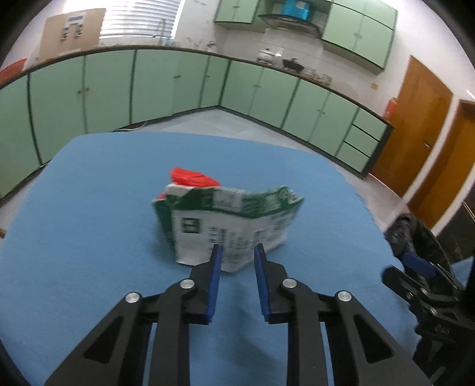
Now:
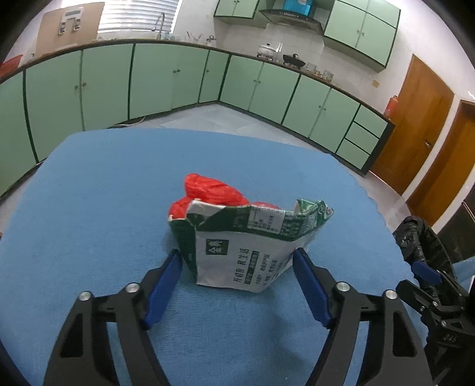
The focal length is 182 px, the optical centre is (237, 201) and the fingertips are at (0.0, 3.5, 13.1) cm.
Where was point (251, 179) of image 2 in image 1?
[243, 177]
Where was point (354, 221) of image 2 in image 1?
[341, 216]
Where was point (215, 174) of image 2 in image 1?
[203, 171]
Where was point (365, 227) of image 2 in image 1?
[351, 222]
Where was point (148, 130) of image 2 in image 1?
[148, 134]
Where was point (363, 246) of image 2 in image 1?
[347, 239]
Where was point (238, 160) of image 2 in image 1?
[232, 160]
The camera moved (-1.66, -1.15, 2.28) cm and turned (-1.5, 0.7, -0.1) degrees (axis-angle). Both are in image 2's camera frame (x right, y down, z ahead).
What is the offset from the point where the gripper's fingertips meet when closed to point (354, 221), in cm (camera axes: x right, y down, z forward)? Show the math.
Same point in image 1: (341, 216)
Lens distortion: too large to triangulate
Depth by eye ≈ 22.8 cm
Right of the camera ≈ 17.4 cm
Down from the camera ≈ 2.9 cm
Offset = (right, down, depth) − fingertips = (17.4, 2.9, 22.8) − (0.0, 3.5, 13.1) = (17.4, -0.6, 9.7) cm
If I closed now, would that point be between the fingertips? no
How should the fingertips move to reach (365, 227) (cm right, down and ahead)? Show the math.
Same point in image 1: (351, 222)
Lens distortion: too large to triangulate
Depth by eye ≈ 22.4 cm
Right of the camera ≈ 19.5 cm
Down from the camera ≈ 3.9 cm
Offset = (right, down, depth) − fingertips = (19.5, 3.9, 22.4) − (0.0, 3.5, 13.1) = (19.5, 0.4, 9.3) cm
If I closed now, would that point be between the fingertips? no
